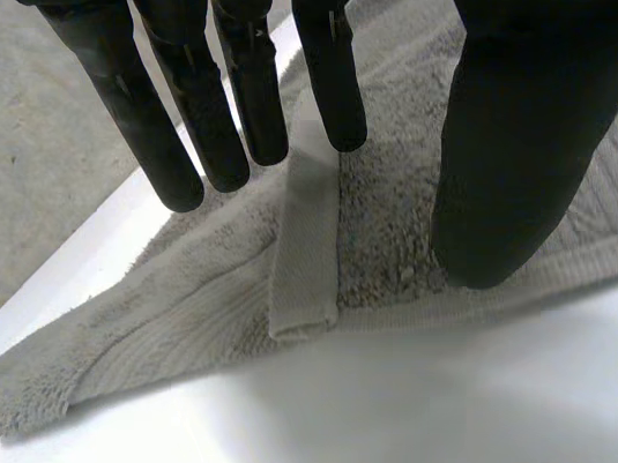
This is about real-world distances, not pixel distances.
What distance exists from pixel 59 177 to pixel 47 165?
1.7cm

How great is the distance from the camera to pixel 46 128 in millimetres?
526

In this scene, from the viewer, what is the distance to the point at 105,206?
0.549 metres

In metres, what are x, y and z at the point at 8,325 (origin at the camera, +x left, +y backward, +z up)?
(0.295, -0.448, -0.092)

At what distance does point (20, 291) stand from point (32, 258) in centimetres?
4.1

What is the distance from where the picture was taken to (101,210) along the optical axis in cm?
54.7

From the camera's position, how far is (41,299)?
44.2 cm

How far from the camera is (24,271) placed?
0.522 meters

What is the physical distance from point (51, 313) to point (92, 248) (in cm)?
8.4

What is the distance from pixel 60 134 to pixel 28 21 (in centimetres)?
12.5

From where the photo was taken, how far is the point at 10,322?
0.449 meters

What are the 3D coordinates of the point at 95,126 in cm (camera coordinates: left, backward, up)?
(26.0, -55.7, 12.8)

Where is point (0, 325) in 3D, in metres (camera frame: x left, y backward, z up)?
(0.313, -0.463, -0.095)

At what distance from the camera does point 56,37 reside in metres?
0.525

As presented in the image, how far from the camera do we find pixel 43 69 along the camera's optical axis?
0.520 metres

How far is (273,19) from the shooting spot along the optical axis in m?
0.694
